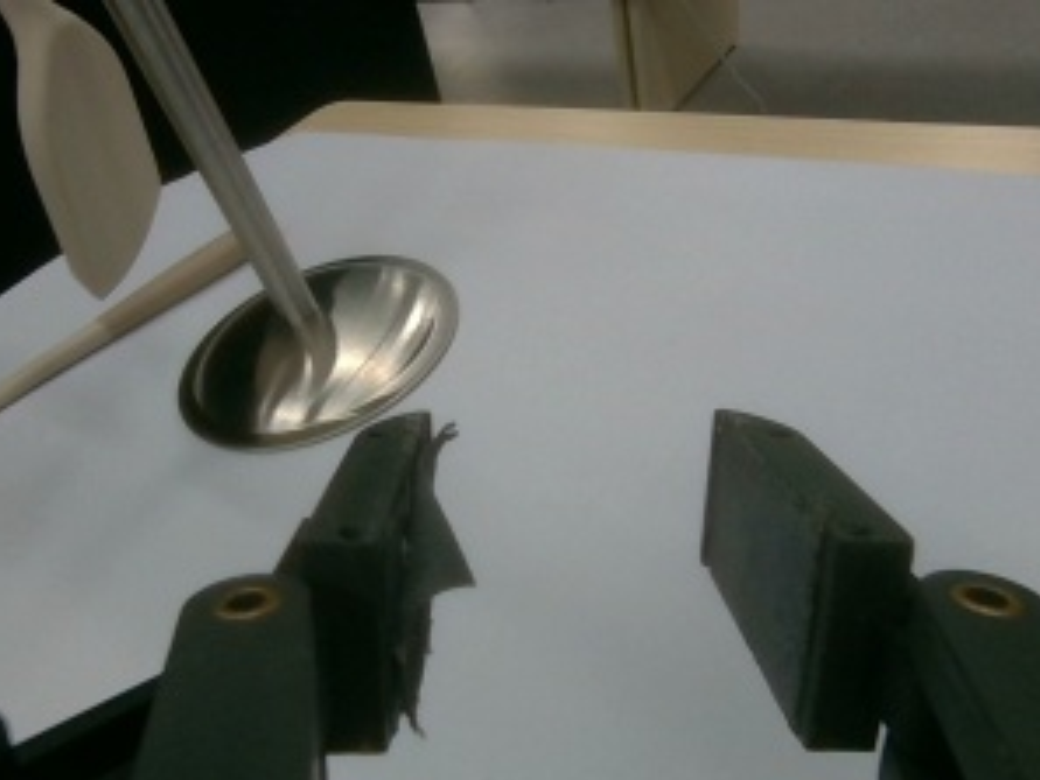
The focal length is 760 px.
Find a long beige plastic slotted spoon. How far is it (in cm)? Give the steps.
Pixel: (85, 138)
Edges: (26, 156), (139, 118)
Span in pixels = sqrt((139 - 26)^2 + (156 - 118)^2) = 119 px
True span ≈ 4.7 cm
Distance from the camera = focal length * true span / span in pixels = 760 * 4.7 / 119 = 30.0 cm
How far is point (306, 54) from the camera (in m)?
1.248
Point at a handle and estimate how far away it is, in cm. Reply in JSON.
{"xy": [218, 257], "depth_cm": 46.3}
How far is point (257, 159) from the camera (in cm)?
58.3
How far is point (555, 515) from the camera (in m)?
0.277
